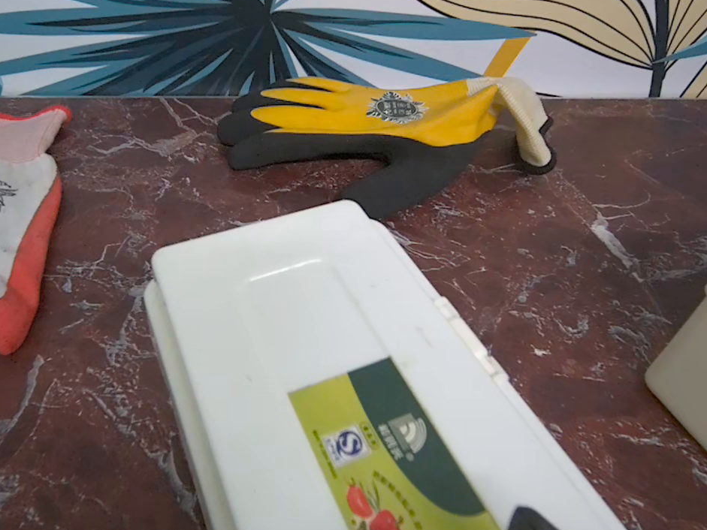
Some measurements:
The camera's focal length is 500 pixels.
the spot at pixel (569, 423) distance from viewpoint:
248 mm.
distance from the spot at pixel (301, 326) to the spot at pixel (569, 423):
158 mm.
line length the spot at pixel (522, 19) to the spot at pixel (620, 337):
275 mm.
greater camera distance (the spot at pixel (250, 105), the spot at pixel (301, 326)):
The spot at pixel (250, 105).
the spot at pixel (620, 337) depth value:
287 mm.
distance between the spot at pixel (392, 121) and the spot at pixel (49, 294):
238 mm.
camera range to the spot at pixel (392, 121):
349 mm.
